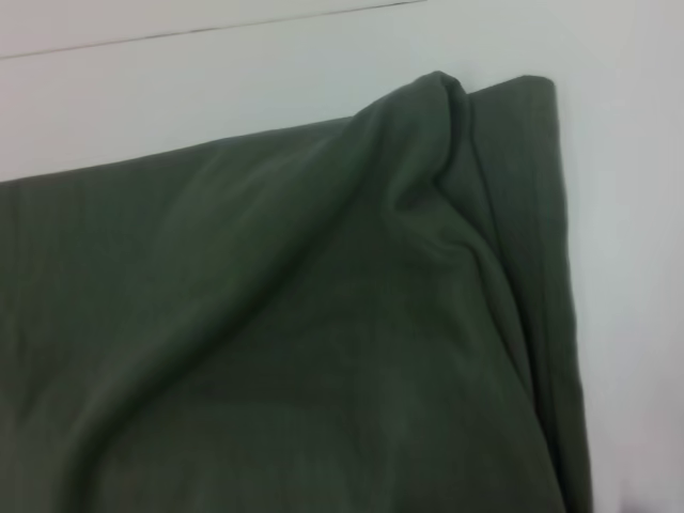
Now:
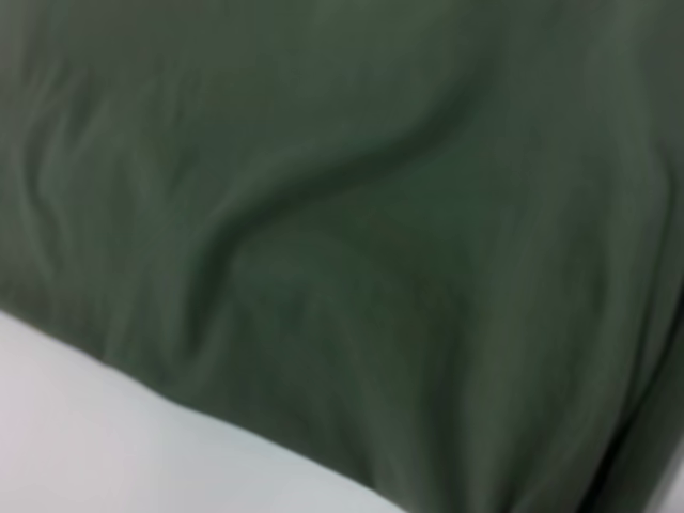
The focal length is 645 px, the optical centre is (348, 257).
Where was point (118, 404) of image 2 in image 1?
out of view
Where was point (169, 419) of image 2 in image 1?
out of view
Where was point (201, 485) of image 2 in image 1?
out of view
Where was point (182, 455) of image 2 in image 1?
out of view
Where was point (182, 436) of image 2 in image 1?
out of view
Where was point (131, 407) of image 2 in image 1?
out of view
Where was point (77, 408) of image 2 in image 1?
out of view
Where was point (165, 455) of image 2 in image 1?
out of view
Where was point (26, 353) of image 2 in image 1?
out of view
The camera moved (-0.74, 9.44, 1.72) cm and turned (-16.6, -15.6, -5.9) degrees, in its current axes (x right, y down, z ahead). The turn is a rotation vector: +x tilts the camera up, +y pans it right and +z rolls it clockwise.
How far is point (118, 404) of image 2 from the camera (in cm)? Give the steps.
Match in image 1: out of view, so can't triangulate
Depth ≈ 34.5 cm
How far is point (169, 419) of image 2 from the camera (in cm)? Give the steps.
Match in image 1: out of view, so can't triangulate
Depth ≈ 32.4 cm
